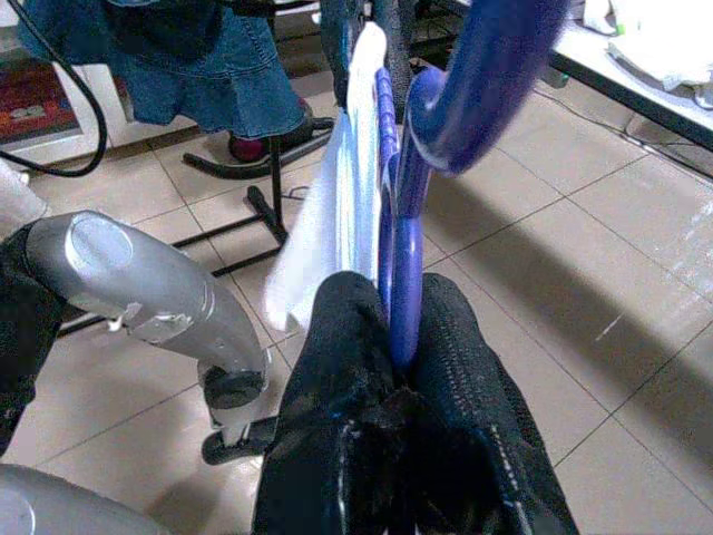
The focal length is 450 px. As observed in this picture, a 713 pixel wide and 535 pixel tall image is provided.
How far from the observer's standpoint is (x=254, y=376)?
0.638 meters

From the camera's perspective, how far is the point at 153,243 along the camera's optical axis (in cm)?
46.2

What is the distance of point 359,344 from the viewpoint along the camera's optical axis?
6.5cm

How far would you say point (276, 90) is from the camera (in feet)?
2.780

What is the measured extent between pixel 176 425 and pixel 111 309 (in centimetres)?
56.8

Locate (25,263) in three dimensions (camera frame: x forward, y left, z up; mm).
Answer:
(392, 292, 0)

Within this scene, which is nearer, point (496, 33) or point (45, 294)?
point (496, 33)

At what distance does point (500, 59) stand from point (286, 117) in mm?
892

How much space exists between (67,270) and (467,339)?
0.423m

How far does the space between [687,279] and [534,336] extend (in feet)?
1.746

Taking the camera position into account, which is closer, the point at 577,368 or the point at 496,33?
the point at 496,33

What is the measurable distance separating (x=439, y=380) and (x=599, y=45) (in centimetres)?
68.8

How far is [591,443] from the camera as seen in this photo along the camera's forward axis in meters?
0.942

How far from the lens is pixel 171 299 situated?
0.466 meters

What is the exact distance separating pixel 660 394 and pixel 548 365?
24.9 centimetres

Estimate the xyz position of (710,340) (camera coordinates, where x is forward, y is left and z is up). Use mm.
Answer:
(1119, -882, -191)

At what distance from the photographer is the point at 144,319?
460 mm

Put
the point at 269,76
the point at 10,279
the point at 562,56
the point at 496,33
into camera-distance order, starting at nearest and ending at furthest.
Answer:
the point at 496,33, the point at 10,279, the point at 562,56, the point at 269,76

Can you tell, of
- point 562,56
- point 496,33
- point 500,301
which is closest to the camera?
point 496,33

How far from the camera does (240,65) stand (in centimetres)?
78.3

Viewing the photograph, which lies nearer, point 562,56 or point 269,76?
point 562,56

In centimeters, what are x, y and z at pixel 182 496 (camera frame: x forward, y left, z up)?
(82.8, 32.5, -43.1)

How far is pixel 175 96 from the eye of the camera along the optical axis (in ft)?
2.708
